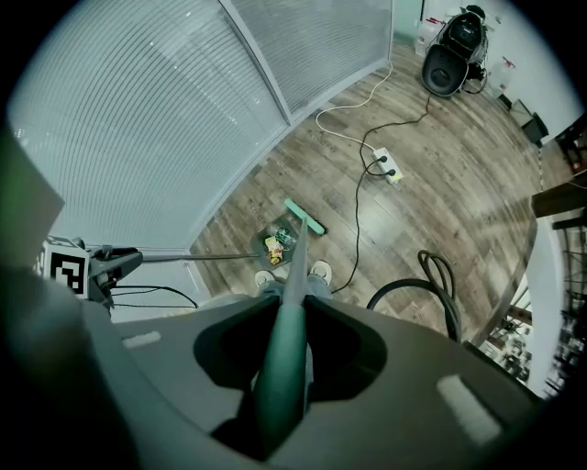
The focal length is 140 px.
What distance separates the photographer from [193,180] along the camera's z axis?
0.672m

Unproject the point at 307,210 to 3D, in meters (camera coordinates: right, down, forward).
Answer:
(0.074, -0.113, 0.737)

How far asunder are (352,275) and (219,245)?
858 mm

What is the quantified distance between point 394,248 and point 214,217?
1.151 meters

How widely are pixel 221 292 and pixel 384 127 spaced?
151.9cm

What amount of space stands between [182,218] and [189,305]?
22.83 inches

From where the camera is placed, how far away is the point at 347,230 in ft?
2.182

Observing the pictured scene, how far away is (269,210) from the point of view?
0.807 m

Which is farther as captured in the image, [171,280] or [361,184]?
[171,280]

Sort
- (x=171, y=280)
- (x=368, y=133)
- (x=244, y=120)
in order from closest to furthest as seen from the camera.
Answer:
(x=244, y=120), (x=368, y=133), (x=171, y=280)

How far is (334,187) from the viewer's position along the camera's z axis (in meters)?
0.704

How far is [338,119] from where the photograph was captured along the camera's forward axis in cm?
72.9

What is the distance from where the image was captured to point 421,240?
0.546m

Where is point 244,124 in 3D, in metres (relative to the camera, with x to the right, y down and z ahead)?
(-0.270, -0.585, 0.623)

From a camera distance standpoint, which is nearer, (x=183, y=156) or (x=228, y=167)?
(x=183, y=156)

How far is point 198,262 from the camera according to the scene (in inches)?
37.89

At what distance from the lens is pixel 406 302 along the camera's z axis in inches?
21.07
